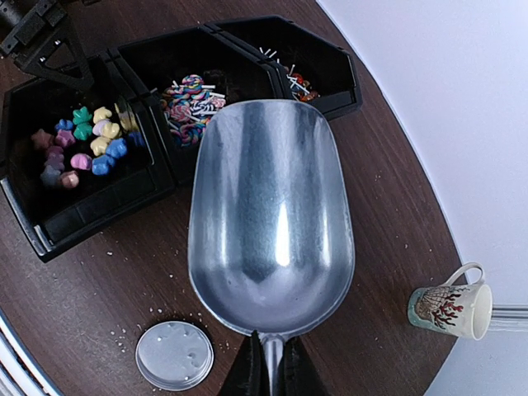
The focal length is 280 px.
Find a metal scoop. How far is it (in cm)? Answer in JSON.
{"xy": [272, 243], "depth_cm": 10.3}
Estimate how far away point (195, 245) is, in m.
0.095
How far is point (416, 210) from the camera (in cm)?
49.3
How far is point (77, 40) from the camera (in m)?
0.198
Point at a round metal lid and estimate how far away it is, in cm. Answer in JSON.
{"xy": [175, 355], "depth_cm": 26.9}
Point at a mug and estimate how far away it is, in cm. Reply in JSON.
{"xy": [446, 308], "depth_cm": 36.0}
